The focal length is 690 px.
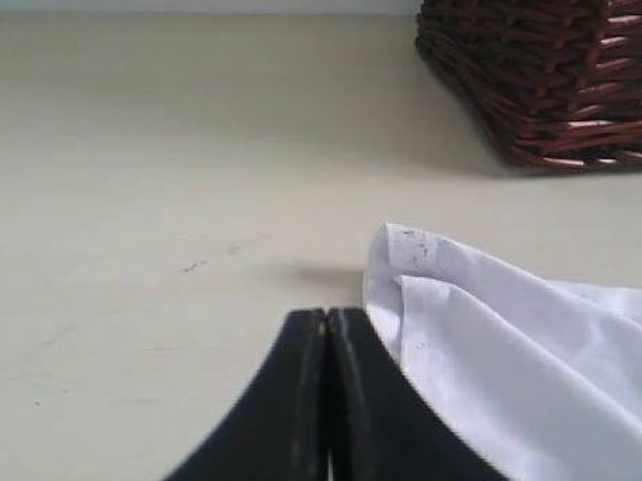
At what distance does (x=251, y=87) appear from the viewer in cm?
52.5

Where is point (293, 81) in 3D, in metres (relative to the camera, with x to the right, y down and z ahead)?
(-0.022, -0.126, 0.536)

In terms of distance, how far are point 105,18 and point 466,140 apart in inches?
13.68

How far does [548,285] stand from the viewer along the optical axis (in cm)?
36.5

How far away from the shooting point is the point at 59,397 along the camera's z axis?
1.005 feet

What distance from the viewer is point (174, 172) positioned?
43.6cm

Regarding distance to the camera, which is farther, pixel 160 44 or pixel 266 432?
pixel 160 44

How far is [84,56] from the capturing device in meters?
0.55

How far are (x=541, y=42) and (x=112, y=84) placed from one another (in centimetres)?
31.2

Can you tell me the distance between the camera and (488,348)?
340mm

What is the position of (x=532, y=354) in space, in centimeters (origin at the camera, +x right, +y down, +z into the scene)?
(10.1, 5.4, 33.9)

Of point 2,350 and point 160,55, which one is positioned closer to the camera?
point 2,350

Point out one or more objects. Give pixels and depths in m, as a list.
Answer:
- basket (602,11): 0.374 m

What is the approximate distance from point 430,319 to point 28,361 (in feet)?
0.62

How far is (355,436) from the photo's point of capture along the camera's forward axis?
80 millimetres

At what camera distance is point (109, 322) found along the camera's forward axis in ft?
1.11

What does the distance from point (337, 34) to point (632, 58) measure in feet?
0.93

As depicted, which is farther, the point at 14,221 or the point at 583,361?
the point at 14,221
